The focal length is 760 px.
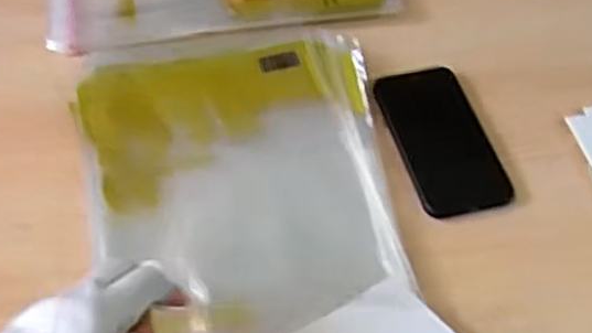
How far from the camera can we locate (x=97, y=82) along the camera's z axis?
660mm

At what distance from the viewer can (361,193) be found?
616 millimetres

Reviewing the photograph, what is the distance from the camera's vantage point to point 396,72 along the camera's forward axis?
69.9 centimetres

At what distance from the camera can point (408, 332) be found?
1.730ft

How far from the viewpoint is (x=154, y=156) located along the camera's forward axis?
0.635 metres

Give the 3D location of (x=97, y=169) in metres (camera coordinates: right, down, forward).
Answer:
(-0.163, 0.002, 0.616)

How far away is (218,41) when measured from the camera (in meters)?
0.701

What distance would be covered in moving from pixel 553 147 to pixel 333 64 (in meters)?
0.199

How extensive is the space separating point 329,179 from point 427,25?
20.6 cm

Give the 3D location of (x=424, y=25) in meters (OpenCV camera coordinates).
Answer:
(0.123, -0.135, 0.734)

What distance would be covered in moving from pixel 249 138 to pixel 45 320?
271mm

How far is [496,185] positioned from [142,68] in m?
0.321

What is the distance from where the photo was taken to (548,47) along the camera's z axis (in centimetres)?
72.3

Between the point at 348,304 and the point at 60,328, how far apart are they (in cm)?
21.3

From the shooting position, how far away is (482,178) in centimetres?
63.5

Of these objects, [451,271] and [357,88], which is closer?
[451,271]

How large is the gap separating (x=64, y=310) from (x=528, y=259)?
0.357 metres

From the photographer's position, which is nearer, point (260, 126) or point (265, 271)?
point (265, 271)

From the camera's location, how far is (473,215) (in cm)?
62.1

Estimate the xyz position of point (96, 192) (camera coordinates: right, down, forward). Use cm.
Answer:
(-16.2, 2.1, 60.7)
